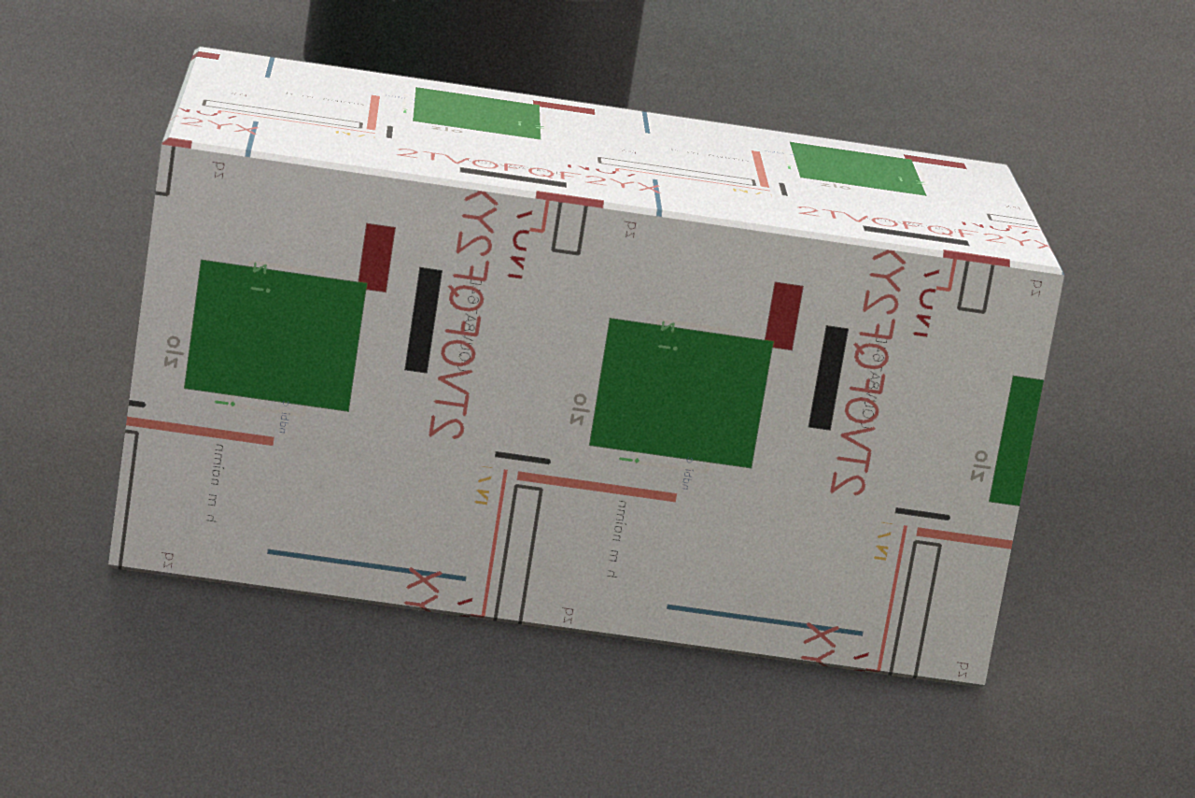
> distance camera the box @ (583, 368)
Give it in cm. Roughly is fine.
57 cm
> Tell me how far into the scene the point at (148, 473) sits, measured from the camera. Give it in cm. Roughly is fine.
57 cm
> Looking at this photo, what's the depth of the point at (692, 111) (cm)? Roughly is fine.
93 cm
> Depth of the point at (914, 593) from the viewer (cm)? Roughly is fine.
58 cm
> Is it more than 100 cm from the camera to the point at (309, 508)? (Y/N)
N
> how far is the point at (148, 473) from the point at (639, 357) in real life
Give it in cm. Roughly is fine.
7 cm
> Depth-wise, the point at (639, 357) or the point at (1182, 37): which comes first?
The point at (639, 357)
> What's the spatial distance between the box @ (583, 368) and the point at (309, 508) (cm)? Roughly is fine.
4 cm
